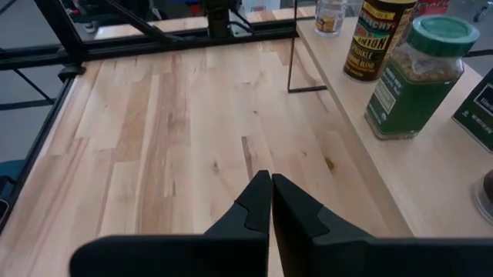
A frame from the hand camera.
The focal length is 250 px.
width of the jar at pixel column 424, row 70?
55mm

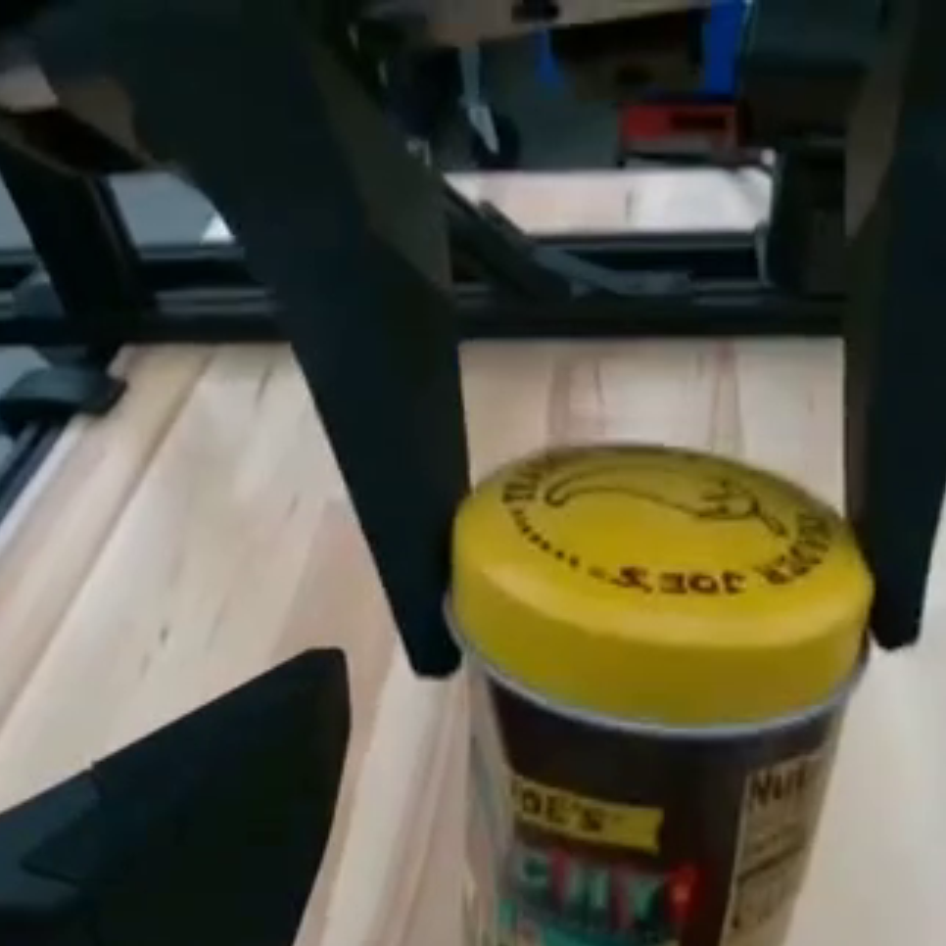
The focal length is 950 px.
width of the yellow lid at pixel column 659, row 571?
44mm

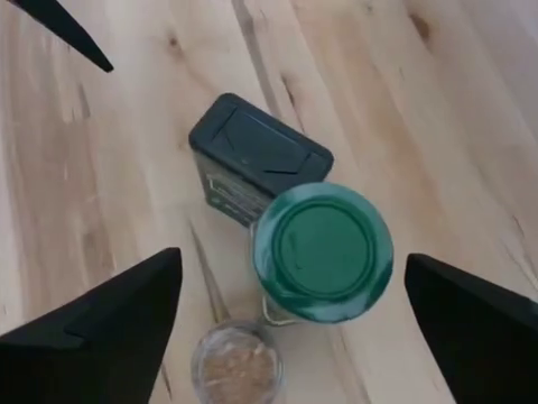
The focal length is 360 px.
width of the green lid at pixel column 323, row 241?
44mm

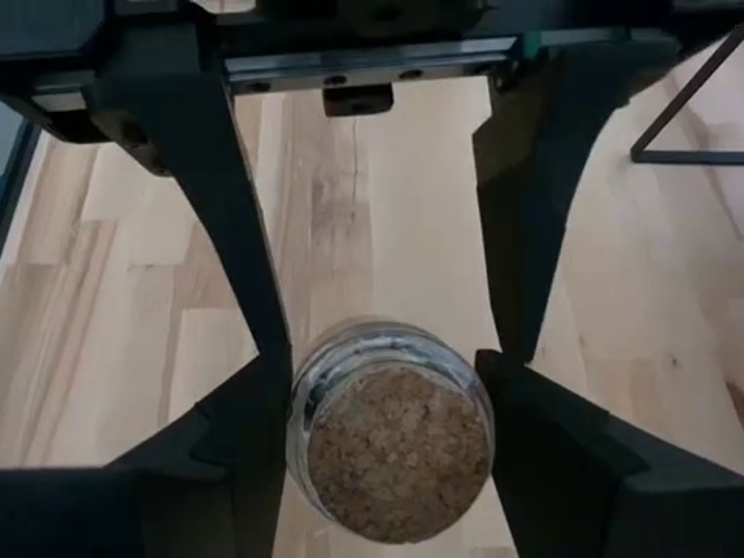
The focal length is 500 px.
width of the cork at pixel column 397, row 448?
30mm

